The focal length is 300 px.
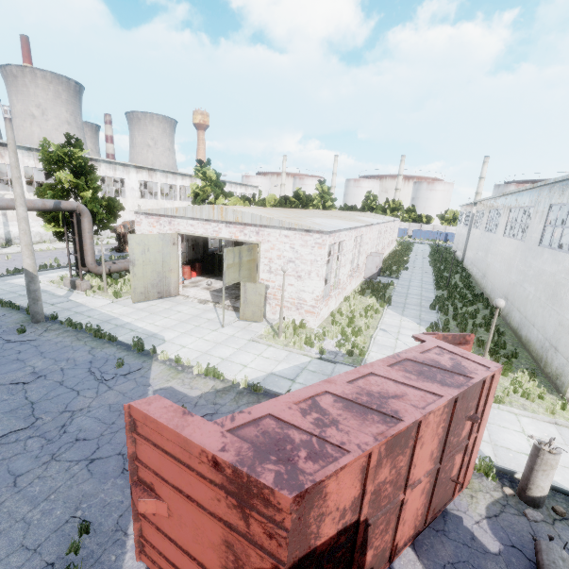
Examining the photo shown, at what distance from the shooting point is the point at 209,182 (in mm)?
31448

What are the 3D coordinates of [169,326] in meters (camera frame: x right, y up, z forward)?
(-5.55, -2.05, 14.50)

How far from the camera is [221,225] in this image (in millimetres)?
16638

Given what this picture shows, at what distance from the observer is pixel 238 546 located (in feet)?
12.2

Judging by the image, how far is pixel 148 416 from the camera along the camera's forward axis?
412 cm

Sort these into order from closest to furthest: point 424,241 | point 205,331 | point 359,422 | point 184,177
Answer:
point 359,422 → point 205,331 → point 184,177 → point 424,241

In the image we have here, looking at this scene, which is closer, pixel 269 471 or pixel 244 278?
pixel 269 471

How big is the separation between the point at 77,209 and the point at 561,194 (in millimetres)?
25134

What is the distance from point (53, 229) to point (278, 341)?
1563 cm

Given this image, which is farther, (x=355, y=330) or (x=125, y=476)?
(x=355, y=330)

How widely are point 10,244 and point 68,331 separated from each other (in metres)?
26.2

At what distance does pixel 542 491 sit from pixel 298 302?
10.9 meters

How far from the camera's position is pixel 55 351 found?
11558 mm

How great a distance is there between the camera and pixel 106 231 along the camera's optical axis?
39.9 m

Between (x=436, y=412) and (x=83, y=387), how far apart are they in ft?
33.1

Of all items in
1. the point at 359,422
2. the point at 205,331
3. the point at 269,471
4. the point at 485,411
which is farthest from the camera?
the point at 205,331

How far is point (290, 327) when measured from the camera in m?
15.4

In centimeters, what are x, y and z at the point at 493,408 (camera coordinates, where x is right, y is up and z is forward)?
(695, -412, 1009)

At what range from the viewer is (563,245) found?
114ft

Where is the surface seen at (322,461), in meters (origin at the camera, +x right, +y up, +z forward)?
(0.45, -2.12, 3.60)

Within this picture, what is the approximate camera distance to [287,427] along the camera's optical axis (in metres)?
4.11

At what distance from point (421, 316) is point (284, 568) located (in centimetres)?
1749

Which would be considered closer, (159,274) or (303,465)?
(303,465)
